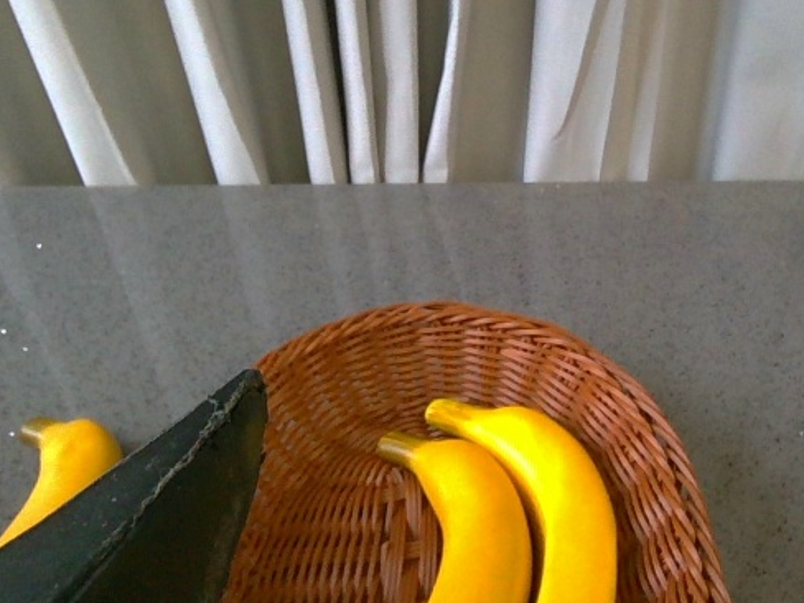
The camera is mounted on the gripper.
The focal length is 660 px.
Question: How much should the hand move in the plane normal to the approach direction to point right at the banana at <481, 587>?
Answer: 0.9 centimetres to the left, then 16.6 centimetres down

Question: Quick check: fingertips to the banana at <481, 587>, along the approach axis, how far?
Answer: about 7.3 centimetres

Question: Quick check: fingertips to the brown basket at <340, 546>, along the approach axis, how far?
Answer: about 11.7 centimetres

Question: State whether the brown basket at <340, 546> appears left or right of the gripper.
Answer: left

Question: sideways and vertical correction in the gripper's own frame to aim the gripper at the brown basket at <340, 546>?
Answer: 7.6 centimetres to the left, then 20.4 centimetres down

